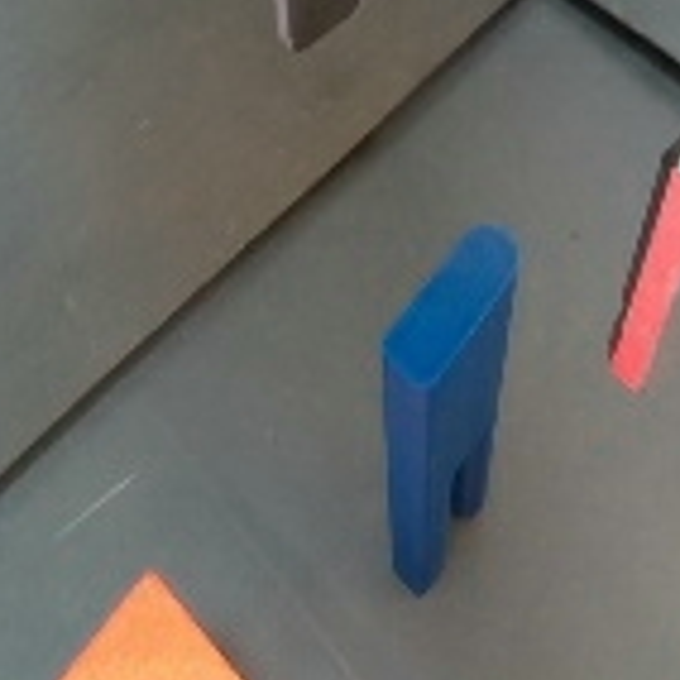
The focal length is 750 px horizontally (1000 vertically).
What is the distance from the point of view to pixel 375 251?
311 millimetres

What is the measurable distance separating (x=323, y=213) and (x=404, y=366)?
0.162 m

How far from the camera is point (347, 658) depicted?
24.2 cm

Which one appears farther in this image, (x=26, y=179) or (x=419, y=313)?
(x=26, y=179)

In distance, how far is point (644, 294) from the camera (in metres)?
0.114

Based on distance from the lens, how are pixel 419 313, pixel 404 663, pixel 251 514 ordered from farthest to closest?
1. pixel 251 514
2. pixel 404 663
3. pixel 419 313

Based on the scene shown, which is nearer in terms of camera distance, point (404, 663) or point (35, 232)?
point (404, 663)

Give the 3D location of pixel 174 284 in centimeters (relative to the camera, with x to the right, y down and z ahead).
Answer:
(-6.2, -1.6, 29.4)

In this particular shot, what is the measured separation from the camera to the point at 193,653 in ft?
0.642

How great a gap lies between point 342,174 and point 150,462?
12.2cm

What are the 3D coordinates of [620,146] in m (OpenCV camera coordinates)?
(0.126, -0.066, 0.326)

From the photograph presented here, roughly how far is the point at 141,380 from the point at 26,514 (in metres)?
0.052

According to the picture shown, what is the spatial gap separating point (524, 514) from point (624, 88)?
17.4 cm

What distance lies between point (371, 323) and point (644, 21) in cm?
17.7

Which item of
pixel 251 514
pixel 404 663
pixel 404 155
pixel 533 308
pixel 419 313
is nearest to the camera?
pixel 419 313

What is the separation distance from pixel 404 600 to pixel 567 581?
5.4 cm

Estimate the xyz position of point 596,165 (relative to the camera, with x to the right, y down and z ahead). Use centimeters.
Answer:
(11.4, -5.8, 32.2)

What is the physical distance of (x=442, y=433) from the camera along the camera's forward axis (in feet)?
0.608

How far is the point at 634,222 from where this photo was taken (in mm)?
306

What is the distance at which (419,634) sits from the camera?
243 millimetres

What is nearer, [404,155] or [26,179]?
[26,179]

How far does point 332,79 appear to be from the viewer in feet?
1.045

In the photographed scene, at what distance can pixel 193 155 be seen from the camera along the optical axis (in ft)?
0.965
